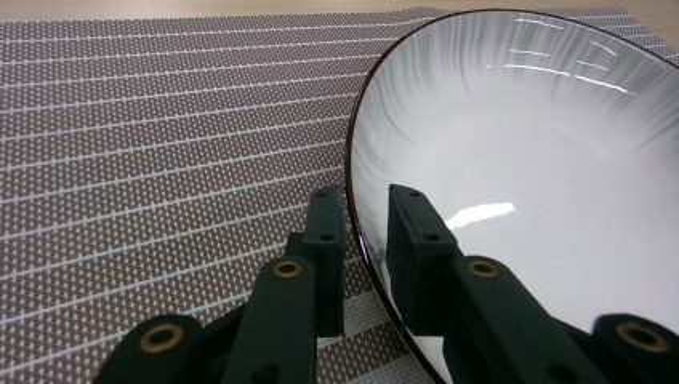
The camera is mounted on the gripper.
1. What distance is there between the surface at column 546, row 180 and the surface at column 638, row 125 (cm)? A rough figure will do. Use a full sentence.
The Euclidean distance from the surface at column 546, row 180 to the surface at column 638, row 125 measures 6 cm.
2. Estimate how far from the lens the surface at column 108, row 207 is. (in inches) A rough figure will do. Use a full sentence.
Along the camera's viewing axis, the surface at column 108, row 207 is 5 in out.
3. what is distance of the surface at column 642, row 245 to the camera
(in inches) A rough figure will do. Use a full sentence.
Relative to the camera, the surface at column 642, row 245 sits at a depth of 6 in.
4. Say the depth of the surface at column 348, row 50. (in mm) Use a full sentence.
From where the picture was taken, the surface at column 348, row 50 is about 191 mm away.
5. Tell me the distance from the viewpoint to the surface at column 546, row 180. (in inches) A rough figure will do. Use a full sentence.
The surface at column 546, row 180 appears at a camera distance of 6 in.
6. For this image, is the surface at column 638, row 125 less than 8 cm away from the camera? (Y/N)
N
